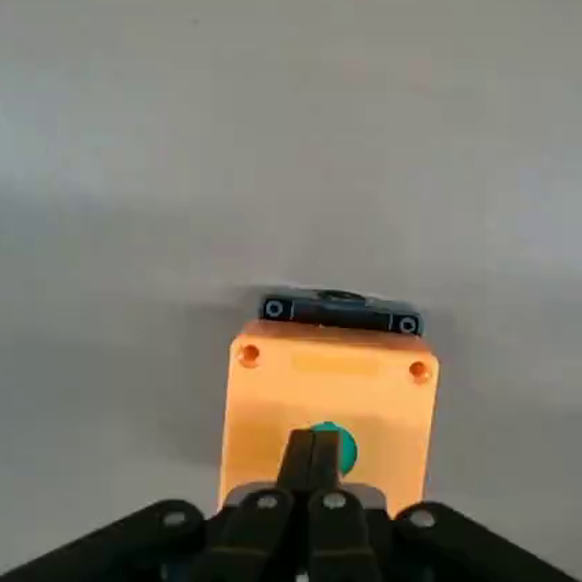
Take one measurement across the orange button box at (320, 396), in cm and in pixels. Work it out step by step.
Actual size ≈ 6.8 cm
Edges: (227, 390), (435, 405)
Size in the image = √((435 − 227)² + (405 − 390)²) = 209 px
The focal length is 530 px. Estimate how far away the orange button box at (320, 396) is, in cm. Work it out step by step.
Distance from the camera = focal length × actual size / size in the image = 530 × 6.8 / 209 = 17.2 cm
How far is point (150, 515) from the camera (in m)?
0.102
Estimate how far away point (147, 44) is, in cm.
23.9
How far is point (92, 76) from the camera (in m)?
0.240
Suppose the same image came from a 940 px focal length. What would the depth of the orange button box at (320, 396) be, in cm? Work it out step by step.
Distance from the camera = focal length × actual size / size in the image = 940 × 6.8 / 209 = 30.6 cm
